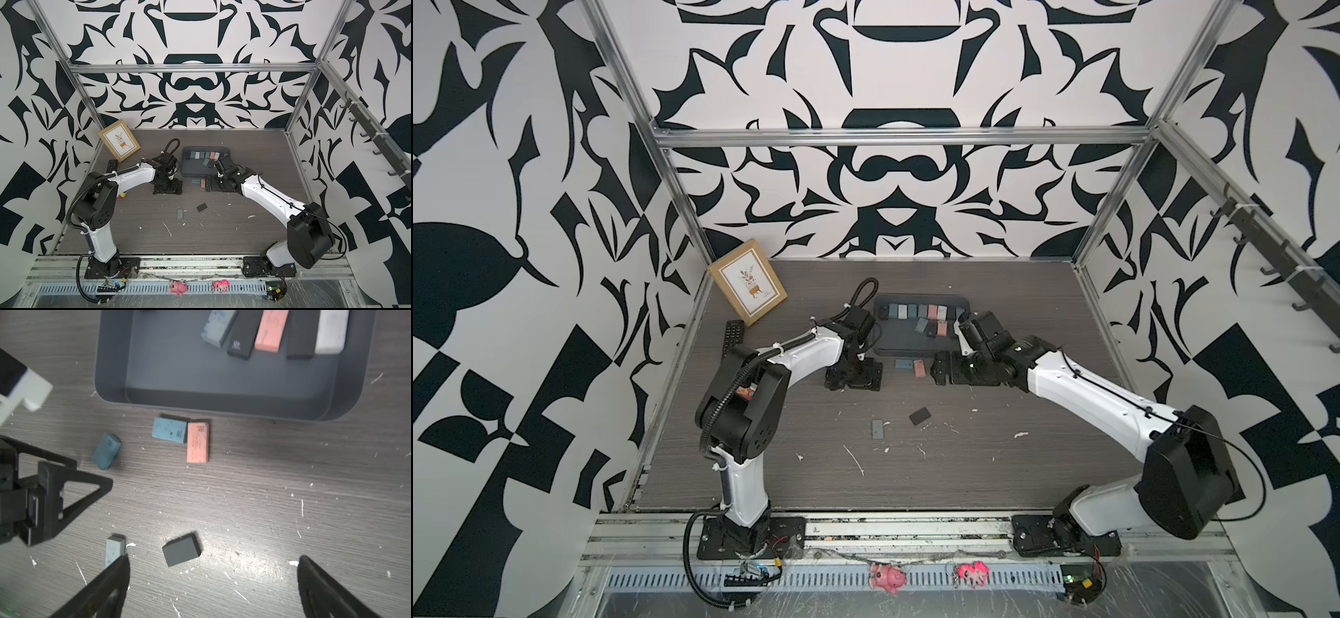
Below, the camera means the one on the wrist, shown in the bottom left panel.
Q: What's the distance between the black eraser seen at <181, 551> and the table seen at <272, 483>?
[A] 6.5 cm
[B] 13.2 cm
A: B
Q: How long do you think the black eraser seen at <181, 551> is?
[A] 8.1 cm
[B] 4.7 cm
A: B
